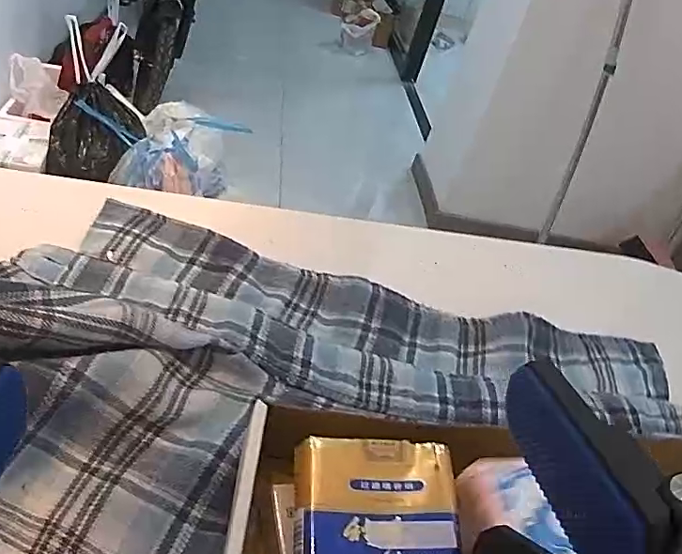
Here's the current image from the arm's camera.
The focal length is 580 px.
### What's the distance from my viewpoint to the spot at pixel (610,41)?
1.27 m

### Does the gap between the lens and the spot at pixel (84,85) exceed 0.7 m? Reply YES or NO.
YES

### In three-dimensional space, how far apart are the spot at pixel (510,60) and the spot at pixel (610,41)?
0.28 m

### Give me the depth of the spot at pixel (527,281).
0.38 m

